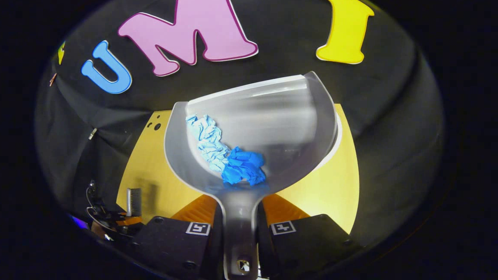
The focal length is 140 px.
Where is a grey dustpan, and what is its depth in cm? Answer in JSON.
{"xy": [283, 112], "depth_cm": 17.3}
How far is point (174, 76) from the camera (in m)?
0.426
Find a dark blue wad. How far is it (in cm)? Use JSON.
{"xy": [242, 169], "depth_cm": 15.3}
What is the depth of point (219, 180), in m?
0.155
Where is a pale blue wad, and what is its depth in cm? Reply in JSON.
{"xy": [206, 140], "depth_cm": 18.8}
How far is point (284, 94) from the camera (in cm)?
17.6
